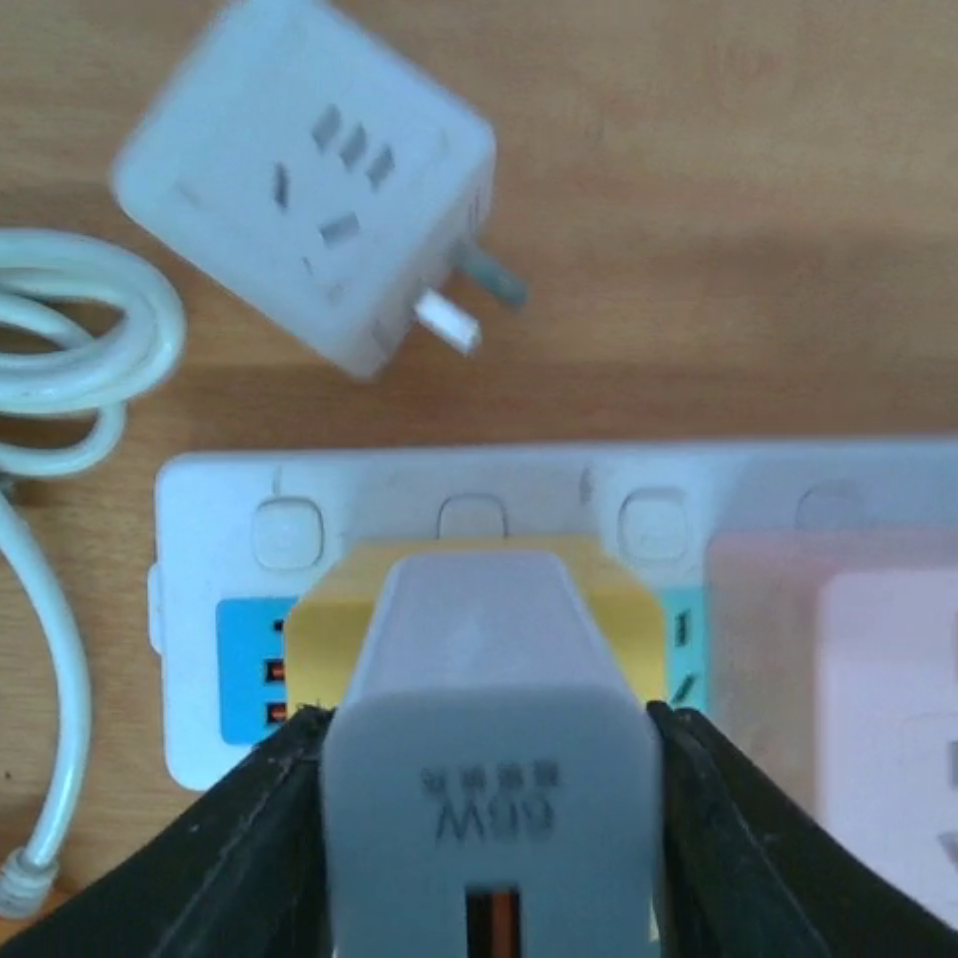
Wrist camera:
Does the white plug @ x=302, y=160 lie left or right of the jaws?
left
Compute the distance along the gripper's forward axis from the finger tips to the white plug @ x=302, y=160. (Unit: centimetres)
8.7 centimeters
